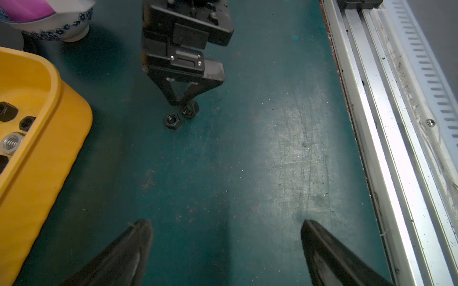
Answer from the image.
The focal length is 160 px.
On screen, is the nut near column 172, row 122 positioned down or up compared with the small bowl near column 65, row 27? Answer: down
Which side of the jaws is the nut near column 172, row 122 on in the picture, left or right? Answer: left
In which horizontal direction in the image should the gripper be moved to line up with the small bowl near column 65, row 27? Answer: left
